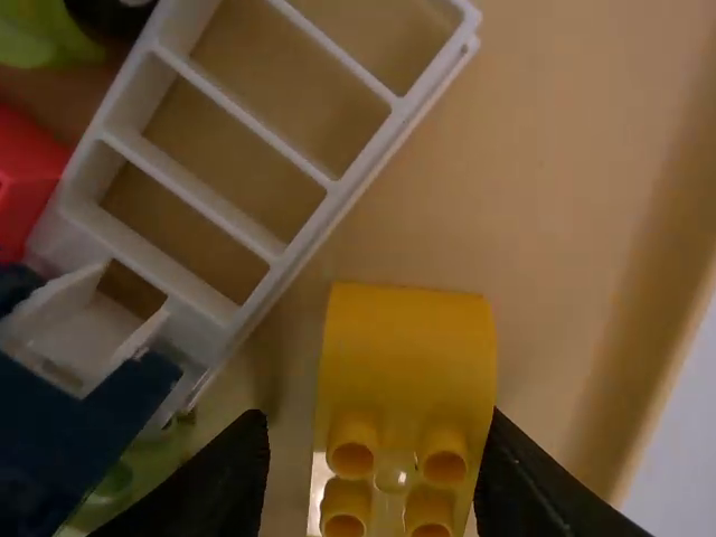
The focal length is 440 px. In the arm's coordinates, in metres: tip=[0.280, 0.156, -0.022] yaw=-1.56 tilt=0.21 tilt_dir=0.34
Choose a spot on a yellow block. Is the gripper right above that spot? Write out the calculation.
Yellow block: pixel (411, 348)
Spot straight below the gripper: (369, 431)
Offset right in the picture ≈ 0.007 m
Offset up in the picture ≈ 0.025 m
Picture right, in the arm's axes = (cos(yaw), sin(yaw)) = (cos(-1.56), sin(-1.56)) = (0.011, -1.000)
Picture up, in the arm's axes = (-sin(yaw), cos(yaw)) = (1.000, 0.011)
Move = offset right * picture right + offset up * picture up = 0.007 * (0.011, -1.000) + 0.025 * (1.000, 0.011) = (0.025, -0.007) m
Target = tip + move = (0.280, 0.156) + (0.025, -0.007) = (0.305, 0.149) m
Length of the move = sqrt(0.025^2 + (-0.007)^2) = 0.026 m
Lined up (within 0.02 m)? 0.026 >= 0.02, so no
